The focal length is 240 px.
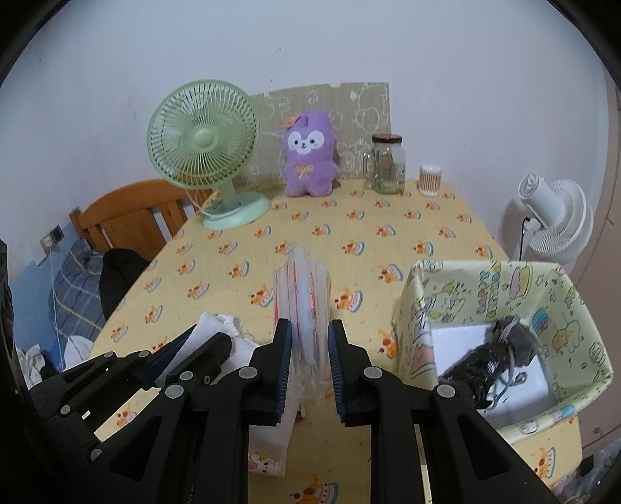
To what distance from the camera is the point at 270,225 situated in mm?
484

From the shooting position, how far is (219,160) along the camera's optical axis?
1.270ft

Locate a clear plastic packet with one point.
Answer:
(303, 295)

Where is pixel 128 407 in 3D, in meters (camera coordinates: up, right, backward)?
(-0.175, -0.225, -0.195)

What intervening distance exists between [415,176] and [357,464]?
67.9 centimetres

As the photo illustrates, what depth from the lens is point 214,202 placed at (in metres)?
0.550

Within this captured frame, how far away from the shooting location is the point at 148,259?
35.21 inches

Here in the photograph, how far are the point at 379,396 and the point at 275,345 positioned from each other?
0.159ft

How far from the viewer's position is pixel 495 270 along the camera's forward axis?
17.3cm

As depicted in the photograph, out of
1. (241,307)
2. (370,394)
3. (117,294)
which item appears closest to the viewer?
(370,394)

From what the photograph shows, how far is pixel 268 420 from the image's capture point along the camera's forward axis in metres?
0.065

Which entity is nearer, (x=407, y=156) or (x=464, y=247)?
(x=464, y=247)

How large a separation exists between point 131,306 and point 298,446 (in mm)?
367

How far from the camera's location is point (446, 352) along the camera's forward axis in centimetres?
20.6

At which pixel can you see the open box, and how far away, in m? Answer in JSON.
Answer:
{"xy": [509, 271], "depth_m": 0.170}

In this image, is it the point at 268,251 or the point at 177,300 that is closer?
the point at 177,300

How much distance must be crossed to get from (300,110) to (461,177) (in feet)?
1.647

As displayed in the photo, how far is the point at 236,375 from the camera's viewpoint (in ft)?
0.249

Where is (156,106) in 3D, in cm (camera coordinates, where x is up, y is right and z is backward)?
(50.9, -47.8, -51.0)
